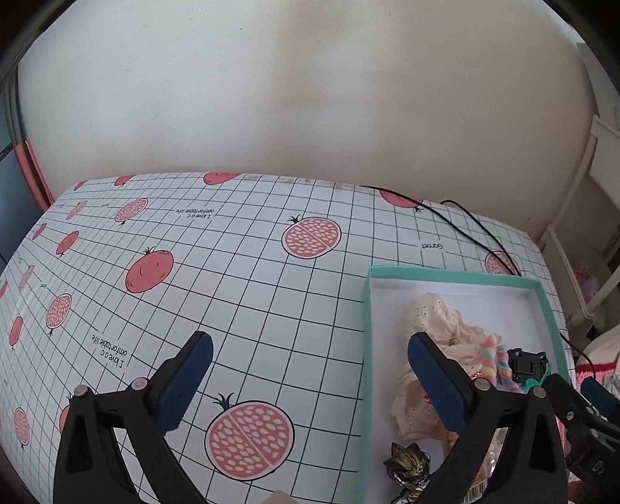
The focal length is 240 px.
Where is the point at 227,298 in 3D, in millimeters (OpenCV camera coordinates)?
(-78, 30, 217)

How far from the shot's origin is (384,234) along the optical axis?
273 millimetres

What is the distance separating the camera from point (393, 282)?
209 mm

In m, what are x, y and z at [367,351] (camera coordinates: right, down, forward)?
(0.044, 0.064, 0.169)

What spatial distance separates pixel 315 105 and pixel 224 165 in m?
0.222

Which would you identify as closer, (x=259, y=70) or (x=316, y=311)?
(x=316, y=311)

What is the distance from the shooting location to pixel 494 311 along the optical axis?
0.638ft

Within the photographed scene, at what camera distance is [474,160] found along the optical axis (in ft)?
0.987

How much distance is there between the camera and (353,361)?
17.9 centimetres

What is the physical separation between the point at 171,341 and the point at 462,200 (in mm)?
484

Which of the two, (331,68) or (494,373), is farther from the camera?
(331,68)

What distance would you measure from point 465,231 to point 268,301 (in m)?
0.278

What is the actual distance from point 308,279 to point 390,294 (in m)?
0.080

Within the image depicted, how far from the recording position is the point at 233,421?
0.478ft

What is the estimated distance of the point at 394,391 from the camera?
15.8 cm

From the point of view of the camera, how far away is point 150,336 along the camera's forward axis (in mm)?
186

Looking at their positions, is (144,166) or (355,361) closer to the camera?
(355,361)
